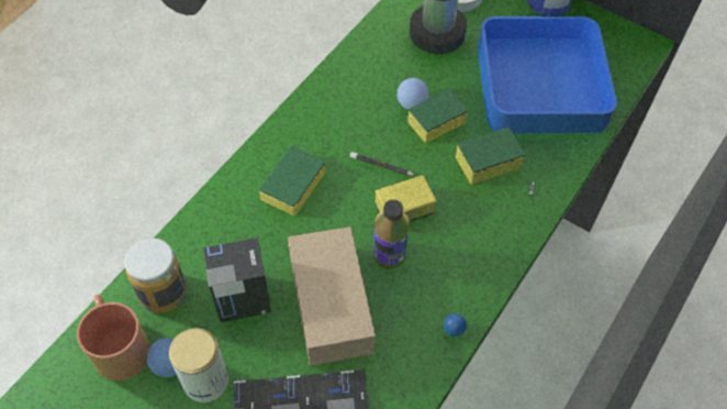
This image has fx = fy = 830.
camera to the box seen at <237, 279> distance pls About 3.9 feet from the camera.
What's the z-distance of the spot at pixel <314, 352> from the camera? I'd estimate 4.0 feet.
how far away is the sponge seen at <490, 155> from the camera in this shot That's 4.7 feet.
